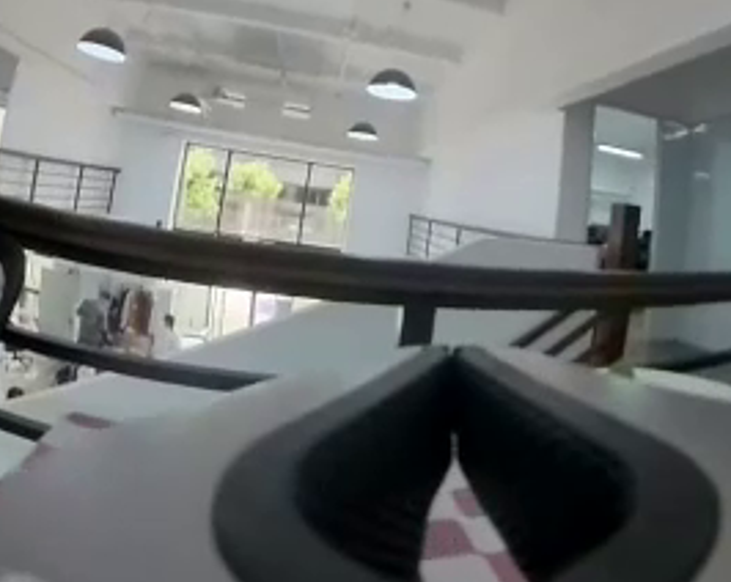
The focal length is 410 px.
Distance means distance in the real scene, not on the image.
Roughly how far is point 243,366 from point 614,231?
2.27m

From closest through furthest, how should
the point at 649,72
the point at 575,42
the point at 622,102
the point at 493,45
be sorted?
the point at 649,72 → the point at 575,42 → the point at 622,102 → the point at 493,45

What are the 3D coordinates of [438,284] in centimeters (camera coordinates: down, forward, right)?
(-0.9, 72.6, 12.4)

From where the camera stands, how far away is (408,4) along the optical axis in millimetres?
3750

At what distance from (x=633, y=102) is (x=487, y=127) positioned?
173.7cm

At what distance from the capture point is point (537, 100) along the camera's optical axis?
3.23 metres

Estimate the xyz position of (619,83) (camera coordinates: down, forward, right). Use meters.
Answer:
(-1.382, 2.333, 1.803)

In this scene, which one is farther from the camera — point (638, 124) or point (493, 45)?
point (493, 45)

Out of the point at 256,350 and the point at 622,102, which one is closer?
the point at 256,350

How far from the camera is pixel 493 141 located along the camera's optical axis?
14.111 ft

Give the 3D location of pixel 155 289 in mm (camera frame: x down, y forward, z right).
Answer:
(90, 5321, -2660)

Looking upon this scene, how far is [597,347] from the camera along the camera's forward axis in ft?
8.28

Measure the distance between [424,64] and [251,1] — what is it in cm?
245.2

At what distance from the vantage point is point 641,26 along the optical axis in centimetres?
183.9

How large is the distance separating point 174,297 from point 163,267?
17.208 ft

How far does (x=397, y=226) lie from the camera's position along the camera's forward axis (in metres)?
5.57

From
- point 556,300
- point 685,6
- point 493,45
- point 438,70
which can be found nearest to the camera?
point 556,300

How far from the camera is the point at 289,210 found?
17.896ft

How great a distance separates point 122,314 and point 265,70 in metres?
3.69

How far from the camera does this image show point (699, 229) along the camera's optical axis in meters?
3.54

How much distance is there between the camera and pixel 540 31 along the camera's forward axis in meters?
3.06

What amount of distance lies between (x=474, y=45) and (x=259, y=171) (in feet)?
10.84
